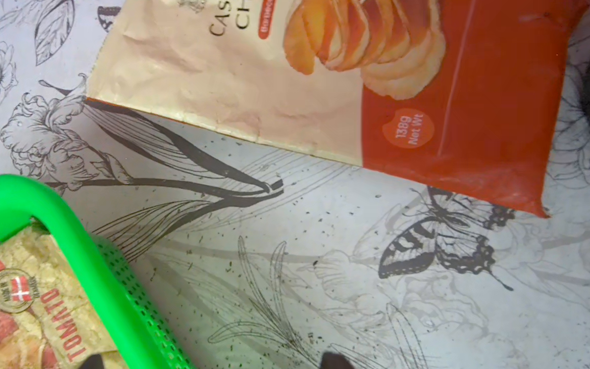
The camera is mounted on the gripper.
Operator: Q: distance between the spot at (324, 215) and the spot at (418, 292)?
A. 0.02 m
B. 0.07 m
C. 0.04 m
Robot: B
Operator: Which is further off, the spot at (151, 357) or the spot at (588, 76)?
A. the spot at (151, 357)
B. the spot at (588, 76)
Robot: B
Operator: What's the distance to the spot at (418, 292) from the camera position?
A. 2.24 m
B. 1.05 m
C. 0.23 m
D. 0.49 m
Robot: C
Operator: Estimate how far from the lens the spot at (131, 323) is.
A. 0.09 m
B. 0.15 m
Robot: B
